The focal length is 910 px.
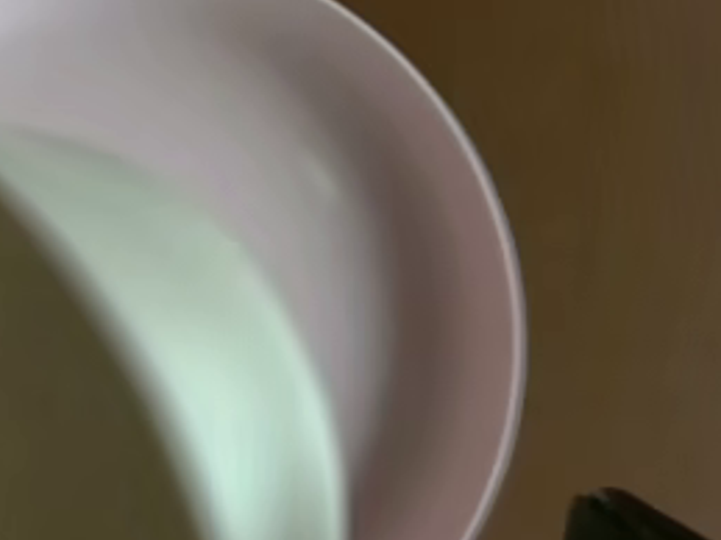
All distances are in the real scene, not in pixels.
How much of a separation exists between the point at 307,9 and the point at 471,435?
10.3cm

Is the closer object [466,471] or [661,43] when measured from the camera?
[466,471]

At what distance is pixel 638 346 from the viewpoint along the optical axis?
520 millimetres

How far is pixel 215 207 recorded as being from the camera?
214mm

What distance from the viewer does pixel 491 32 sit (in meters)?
0.486

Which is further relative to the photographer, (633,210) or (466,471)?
(633,210)

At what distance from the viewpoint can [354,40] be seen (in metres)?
0.201

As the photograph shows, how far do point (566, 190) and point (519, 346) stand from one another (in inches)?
12.07

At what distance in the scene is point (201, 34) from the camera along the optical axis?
0.201m

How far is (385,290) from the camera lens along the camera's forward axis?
22.4 centimetres

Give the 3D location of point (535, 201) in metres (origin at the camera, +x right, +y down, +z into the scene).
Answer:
(0.091, -0.038, 0.506)

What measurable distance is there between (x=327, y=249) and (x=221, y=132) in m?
0.038

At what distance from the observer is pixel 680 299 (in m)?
0.512

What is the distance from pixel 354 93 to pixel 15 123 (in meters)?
0.078

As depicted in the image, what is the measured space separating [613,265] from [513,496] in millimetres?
145

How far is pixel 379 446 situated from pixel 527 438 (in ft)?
1.082

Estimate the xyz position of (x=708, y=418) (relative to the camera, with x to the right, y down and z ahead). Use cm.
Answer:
(18.1, 7.8, 52.7)

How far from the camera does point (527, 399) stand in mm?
533

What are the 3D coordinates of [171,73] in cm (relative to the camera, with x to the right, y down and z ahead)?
(-4.4, -4.6, 20.4)

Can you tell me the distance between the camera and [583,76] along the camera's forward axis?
489 millimetres
